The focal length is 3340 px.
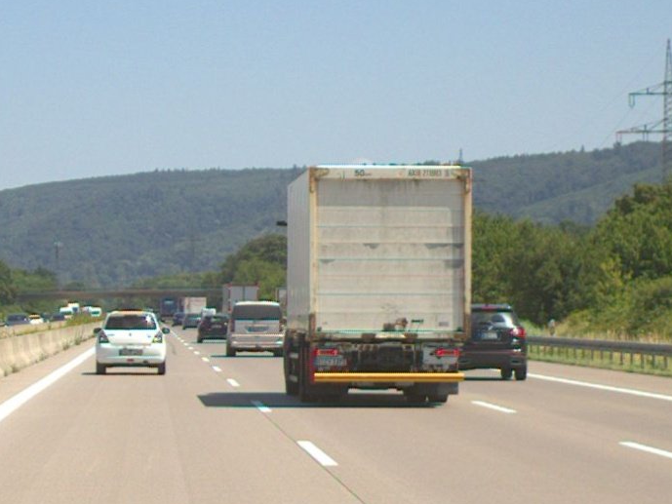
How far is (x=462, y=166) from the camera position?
170 ft

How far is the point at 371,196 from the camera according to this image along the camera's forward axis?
170 feet

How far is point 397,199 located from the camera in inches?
2038

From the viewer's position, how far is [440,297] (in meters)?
51.8

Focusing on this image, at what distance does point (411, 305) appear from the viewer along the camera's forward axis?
51.8 m

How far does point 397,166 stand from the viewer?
170 feet

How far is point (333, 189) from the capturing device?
54.8 metres

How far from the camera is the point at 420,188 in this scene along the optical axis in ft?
170
